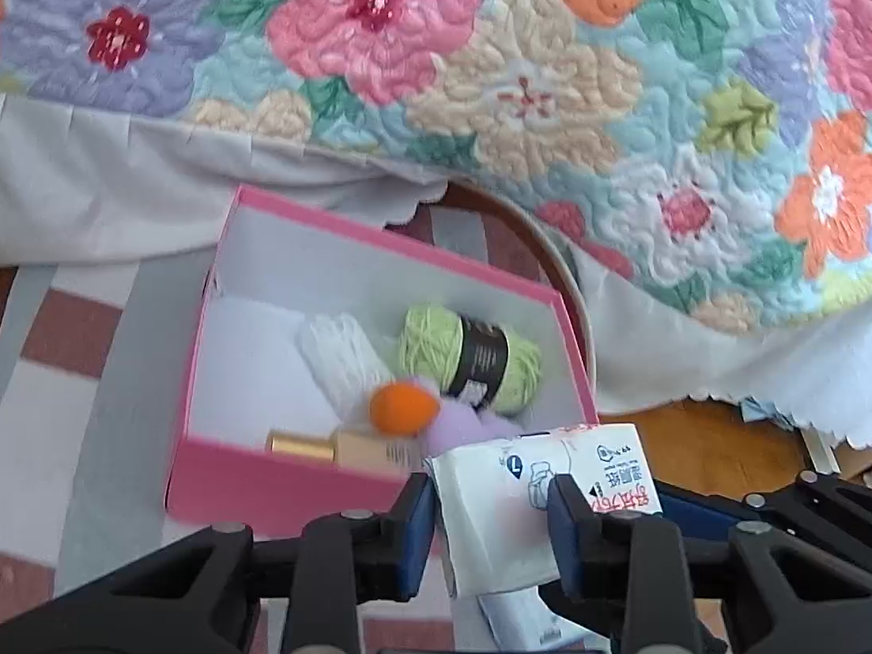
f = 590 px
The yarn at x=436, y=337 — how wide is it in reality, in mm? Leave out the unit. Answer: 64
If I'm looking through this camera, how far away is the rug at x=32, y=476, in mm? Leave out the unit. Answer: 278
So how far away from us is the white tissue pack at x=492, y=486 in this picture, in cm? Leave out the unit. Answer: 15.2
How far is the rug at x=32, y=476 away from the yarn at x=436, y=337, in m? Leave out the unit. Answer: 0.311
